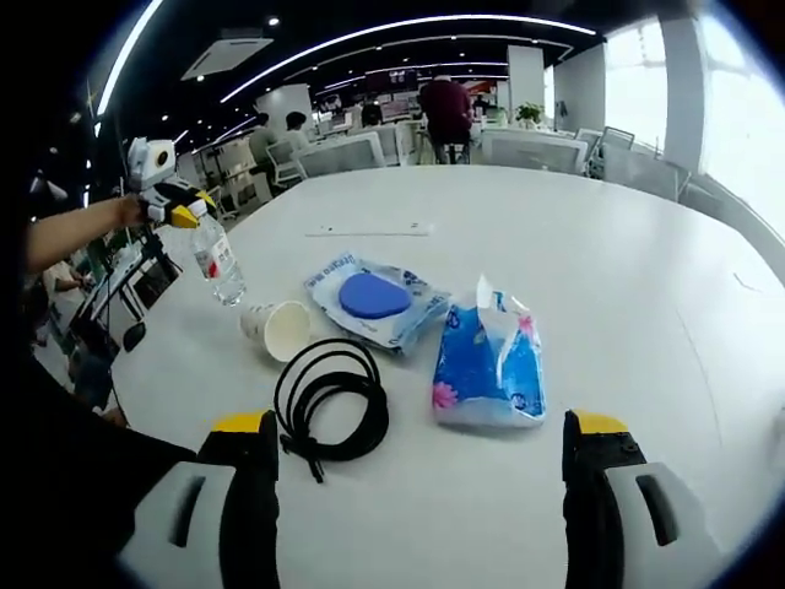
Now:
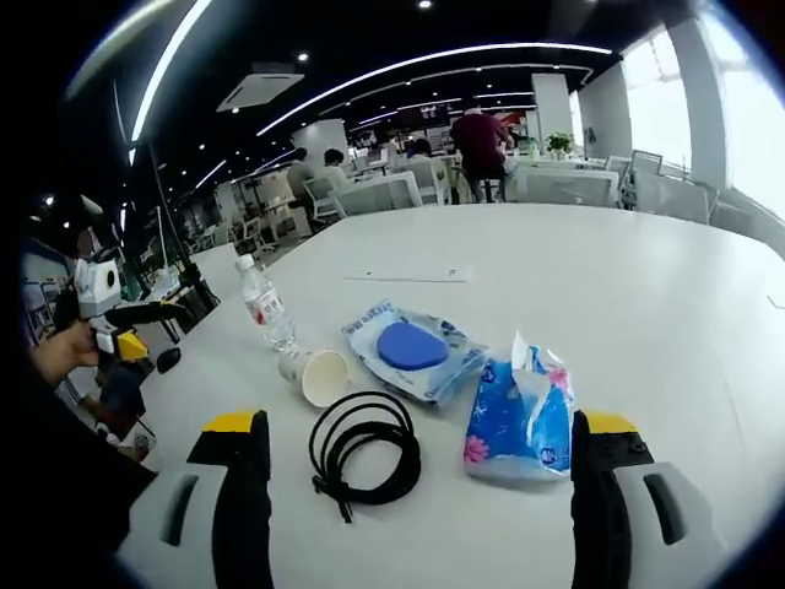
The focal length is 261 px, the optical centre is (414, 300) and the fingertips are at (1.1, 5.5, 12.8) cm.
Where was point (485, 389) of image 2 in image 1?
[450, 335]
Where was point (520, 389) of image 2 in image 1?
[486, 331]
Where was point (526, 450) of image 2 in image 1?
[497, 392]
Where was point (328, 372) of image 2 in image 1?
[290, 325]
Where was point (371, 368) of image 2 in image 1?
[333, 319]
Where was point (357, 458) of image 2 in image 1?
[323, 410]
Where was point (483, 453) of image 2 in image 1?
[452, 399]
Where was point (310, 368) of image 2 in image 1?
[271, 322]
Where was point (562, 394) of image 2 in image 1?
[529, 340]
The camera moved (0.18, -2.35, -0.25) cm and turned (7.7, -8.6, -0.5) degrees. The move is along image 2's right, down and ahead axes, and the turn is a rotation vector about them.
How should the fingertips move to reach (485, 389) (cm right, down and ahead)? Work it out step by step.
Same point in image 1: (450, 335)
Lens distortion: too large to triangulate
Estimated depth ≈ 27.2 cm
Right of the camera ≈ 7.9 cm
Down from the camera ≈ 10.0 cm
From the fingertips = (right, down, depth) - fingertips = (7.9, 10.0, 27.2) - (1.1, 5.5, 12.8) = (6.8, 4.5, 14.4) cm
If I closed now, would that point be between the fingertips? no
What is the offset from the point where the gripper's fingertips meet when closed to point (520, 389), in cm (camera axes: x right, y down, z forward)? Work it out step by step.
Same point in image 1: (486, 331)
Lens distortion: too large to triangulate
Estimated depth ≈ 21.2 cm
Right of the camera ≈ 9.6 cm
Down from the camera ≈ 8.1 cm
From the fingertips = (right, down, depth) - fingertips = (9.6, 8.1, 21.2) - (1.1, 5.5, 12.8) = (8.5, 2.6, 8.4) cm
If I closed now, would that point be between the fingertips? no
